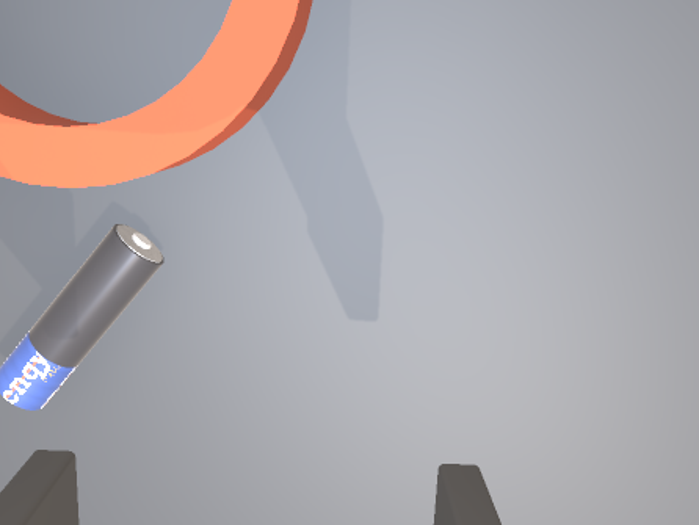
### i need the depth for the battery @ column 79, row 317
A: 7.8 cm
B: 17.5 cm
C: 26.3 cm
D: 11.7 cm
B

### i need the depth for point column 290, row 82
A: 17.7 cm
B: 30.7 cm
A

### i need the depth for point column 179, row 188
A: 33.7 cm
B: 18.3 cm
B

